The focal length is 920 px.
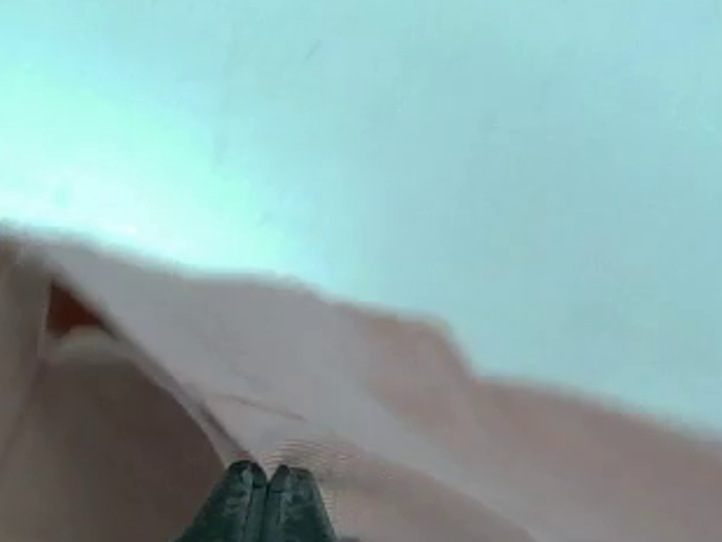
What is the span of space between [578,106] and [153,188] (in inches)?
8.20

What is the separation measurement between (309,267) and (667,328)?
0.189 metres

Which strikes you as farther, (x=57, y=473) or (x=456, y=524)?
(x=57, y=473)

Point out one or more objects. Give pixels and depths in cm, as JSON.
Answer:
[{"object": "fabric", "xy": [557, 494], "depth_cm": 39.0}]

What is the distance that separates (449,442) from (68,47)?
213 millimetres

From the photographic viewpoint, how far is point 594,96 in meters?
0.453

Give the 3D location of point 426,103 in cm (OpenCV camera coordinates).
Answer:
(2.8, -7.1, 41.2)

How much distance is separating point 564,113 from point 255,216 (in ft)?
0.533

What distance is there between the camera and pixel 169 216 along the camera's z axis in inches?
14.02

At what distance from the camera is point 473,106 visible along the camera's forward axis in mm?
423

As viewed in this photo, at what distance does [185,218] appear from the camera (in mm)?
358

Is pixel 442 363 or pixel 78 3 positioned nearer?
pixel 78 3

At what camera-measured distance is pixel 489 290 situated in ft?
1.359

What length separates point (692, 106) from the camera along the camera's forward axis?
1.571ft

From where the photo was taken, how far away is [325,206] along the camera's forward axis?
0.385 meters

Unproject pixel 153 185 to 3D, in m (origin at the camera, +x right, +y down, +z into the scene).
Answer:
(-0.080, -0.032, 0.355)

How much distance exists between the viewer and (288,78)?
385 mm

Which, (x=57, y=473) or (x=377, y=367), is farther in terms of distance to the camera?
(x=377, y=367)
